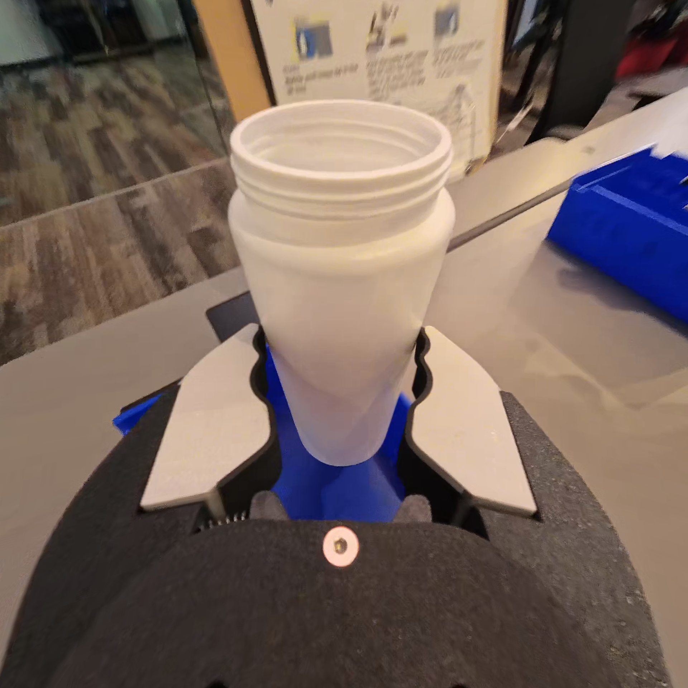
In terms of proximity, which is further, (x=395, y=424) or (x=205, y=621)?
(x=395, y=424)

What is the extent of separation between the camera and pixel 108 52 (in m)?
4.297

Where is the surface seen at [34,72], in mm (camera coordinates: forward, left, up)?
(4148, 4452, 3901)

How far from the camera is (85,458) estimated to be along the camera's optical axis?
12.39 inches

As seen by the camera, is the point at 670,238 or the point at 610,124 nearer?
the point at 670,238

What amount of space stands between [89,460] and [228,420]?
35.6cm

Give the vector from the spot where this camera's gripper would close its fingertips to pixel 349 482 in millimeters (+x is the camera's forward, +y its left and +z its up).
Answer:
(151, -7, -150)

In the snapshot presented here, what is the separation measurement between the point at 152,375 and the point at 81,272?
5.853ft

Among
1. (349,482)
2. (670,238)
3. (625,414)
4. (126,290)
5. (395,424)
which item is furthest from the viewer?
(126,290)

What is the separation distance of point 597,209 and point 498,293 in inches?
7.24

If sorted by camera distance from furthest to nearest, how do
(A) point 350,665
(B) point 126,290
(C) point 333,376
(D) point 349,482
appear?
1. (B) point 126,290
2. (D) point 349,482
3. (C) point 333,376
4. (A) point 350,665

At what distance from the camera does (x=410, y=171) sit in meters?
0.065

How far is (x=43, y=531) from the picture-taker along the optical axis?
27.6 centimetres

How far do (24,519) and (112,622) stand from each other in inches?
15.44

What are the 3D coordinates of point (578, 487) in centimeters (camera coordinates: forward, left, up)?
(6.4, -5.2, -3.2)

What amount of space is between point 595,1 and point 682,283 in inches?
48.89

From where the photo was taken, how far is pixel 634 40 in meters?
3.094

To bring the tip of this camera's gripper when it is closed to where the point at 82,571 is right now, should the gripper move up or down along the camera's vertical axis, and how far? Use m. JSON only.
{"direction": "down", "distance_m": 0.046}

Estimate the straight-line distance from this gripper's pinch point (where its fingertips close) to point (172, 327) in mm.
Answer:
370

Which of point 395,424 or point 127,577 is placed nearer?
point 127,577

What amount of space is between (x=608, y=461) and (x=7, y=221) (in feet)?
10.345

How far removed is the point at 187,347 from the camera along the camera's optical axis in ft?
1.302

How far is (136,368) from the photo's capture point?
0.380 m

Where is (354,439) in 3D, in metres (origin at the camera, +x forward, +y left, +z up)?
(0.154, -0.006, -0.051)

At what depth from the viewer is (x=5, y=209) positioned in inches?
79.78

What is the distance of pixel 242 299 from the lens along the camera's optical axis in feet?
1.470

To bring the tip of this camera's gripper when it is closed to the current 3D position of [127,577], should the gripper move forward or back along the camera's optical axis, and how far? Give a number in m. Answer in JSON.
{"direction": "back", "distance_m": 0.096}
